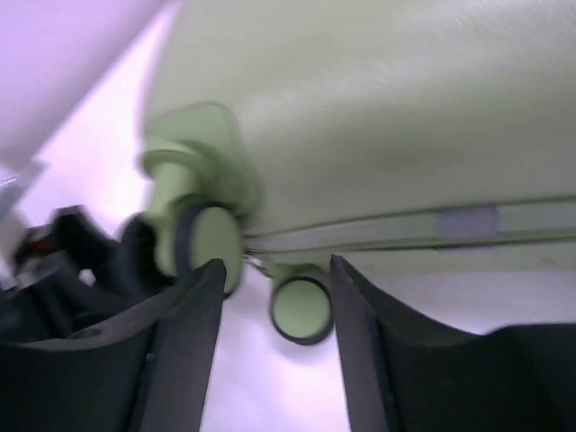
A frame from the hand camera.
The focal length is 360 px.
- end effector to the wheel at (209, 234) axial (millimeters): 34
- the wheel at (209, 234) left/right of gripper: left
